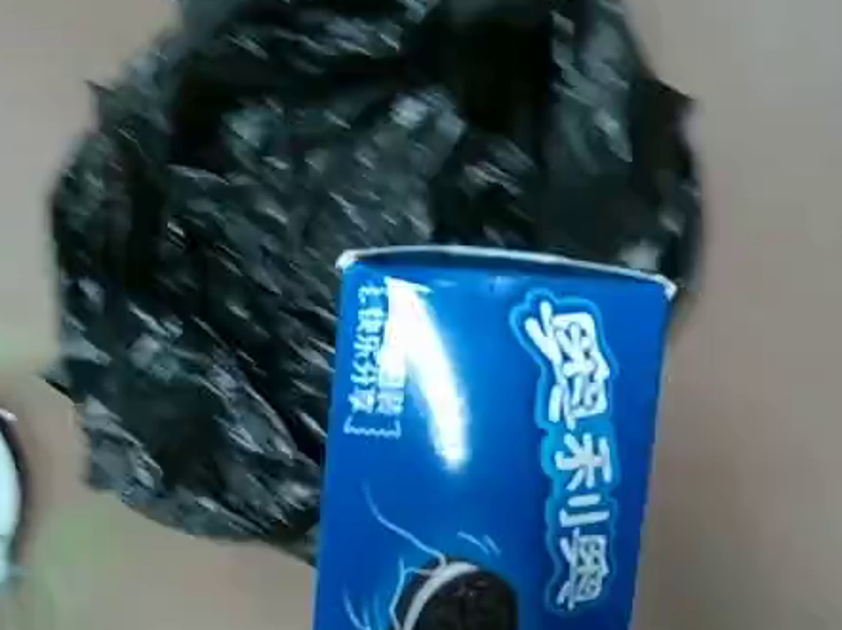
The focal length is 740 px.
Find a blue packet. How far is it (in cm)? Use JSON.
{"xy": [490, 423], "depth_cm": 9.4}
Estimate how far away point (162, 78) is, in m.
0.388
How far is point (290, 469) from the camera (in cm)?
43.3
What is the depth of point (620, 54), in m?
0.278
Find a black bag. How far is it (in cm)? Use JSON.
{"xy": [334, 103], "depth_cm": 39.4}
